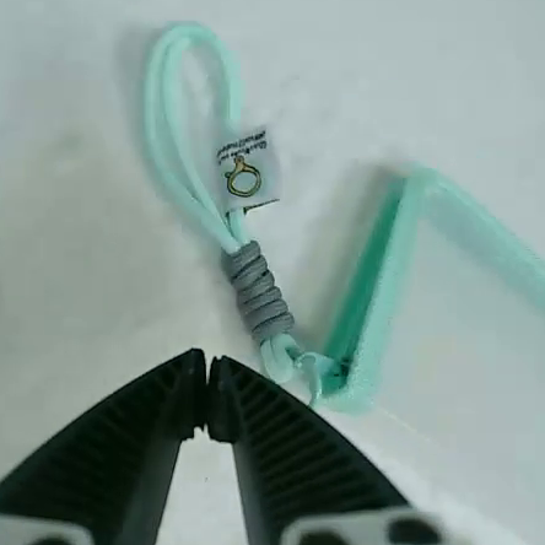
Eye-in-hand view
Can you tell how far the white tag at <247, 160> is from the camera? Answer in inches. 7.7 in
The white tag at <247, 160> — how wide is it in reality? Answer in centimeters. 2.1 cm
